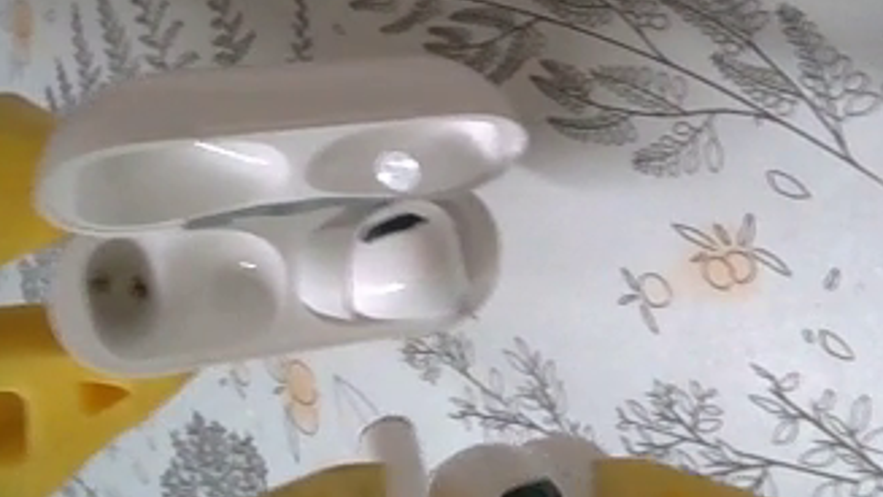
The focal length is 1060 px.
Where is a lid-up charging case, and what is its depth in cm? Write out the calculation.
Pixel: (252, 214)
Edge pixels: (73, 234), (480, 185)
Size in pixels = sqrt((480 - 73)^2 + (234 - 185)^2) = 410 px
True size ≈ 5.3 cm
Depth = focal length * true size / size in pixels = 1060 * 5.3 / 410 = 13.7 cm
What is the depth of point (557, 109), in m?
0.180
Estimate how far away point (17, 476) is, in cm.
13.7
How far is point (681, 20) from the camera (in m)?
0.161
